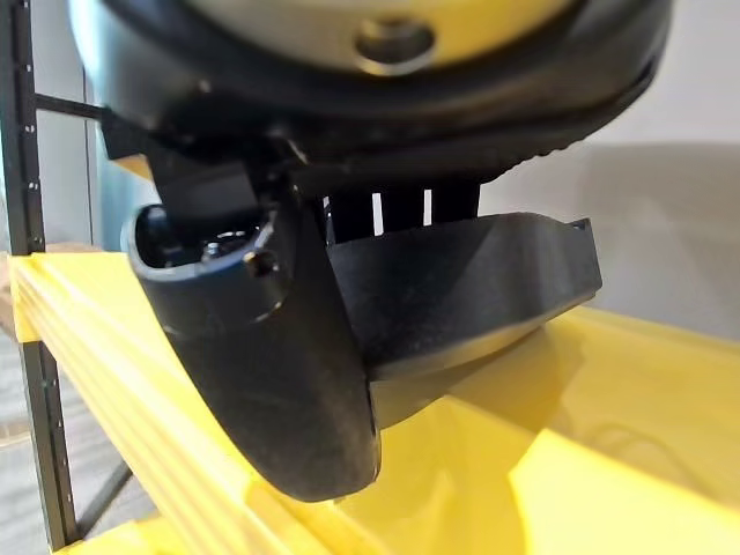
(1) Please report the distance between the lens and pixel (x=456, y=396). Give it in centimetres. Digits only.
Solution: 16.3
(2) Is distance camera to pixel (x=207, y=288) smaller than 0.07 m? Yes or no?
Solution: Yes.
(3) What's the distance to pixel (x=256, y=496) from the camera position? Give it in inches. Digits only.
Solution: 4.5
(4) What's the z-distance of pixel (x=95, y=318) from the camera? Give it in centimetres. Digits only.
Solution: 24.8
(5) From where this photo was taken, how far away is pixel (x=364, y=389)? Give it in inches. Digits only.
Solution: 2.9
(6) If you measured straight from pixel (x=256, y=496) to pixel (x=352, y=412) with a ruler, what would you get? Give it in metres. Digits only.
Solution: 0.070
